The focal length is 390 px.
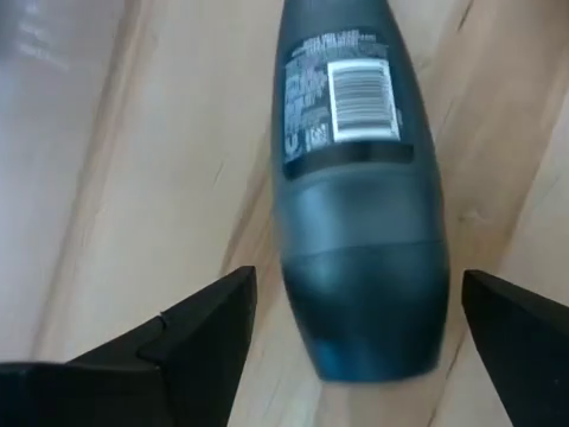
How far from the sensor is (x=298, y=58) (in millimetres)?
97

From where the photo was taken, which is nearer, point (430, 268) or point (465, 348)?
point (430, 268)

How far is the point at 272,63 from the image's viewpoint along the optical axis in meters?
0.125

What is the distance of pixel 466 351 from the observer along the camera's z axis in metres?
0.122

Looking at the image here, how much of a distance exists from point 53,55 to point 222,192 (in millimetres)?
72

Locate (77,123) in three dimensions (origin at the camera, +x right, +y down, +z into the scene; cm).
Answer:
(-6.8, -3.0, 13.6)

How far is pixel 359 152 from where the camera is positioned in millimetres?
84

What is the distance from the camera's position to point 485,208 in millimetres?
118

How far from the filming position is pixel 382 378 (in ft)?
0.271

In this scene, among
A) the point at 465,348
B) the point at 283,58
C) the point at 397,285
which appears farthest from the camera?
the point at 465,348

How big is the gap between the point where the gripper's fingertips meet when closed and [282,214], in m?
0.033

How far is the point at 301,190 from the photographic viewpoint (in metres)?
0.088

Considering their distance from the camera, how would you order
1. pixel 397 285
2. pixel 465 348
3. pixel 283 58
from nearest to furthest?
pixel 397 285, pixel 283 58, pixel 465 348

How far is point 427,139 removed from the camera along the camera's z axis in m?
0.090

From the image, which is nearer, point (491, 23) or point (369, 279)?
point (369, 279)

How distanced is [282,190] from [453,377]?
0.089 metres

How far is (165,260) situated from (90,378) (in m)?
0.091

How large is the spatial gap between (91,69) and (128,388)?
11.6 cm

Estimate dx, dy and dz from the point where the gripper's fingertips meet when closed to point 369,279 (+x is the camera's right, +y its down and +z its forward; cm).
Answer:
(-0.4, -0.6, -2.7)

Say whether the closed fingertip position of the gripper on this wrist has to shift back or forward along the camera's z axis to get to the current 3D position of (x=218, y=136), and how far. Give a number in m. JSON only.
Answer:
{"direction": "forward", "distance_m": 0.021}

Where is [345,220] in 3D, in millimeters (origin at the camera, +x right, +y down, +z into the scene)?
(13, 1, 82)

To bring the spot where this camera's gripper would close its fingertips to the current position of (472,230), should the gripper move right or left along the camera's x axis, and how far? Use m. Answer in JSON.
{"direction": "right", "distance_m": 0.039}

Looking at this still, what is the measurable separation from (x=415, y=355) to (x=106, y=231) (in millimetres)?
108

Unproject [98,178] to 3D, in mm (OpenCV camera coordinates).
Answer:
(-62, -12, 136)

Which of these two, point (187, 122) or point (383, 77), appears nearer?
point (383, 77)

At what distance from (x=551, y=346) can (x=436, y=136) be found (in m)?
0.072

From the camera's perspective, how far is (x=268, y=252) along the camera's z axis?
129mm
